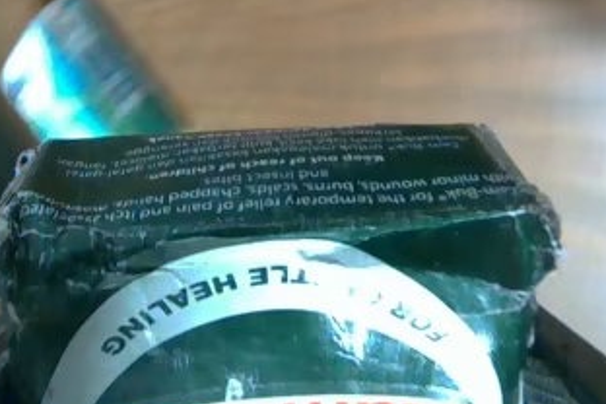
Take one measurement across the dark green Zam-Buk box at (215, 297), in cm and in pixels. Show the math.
Physical span ≈ 5.4 cm
Opposite edges: (4, 297), (533, 297)
Apparent span = 533 - 4 = 529 px
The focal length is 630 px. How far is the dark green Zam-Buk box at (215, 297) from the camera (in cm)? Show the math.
Depth = focal length * physical span / apparent span = 630 * 5.4 / 529 = 6.4 cm
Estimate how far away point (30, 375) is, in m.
0.06
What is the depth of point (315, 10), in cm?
16.3
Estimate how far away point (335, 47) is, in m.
0.17
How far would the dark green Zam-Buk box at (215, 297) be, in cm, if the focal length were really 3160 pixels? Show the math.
Depth = focal length * physical span / apparent span = 3160 * 5.4 / 529 = 32.3 cm
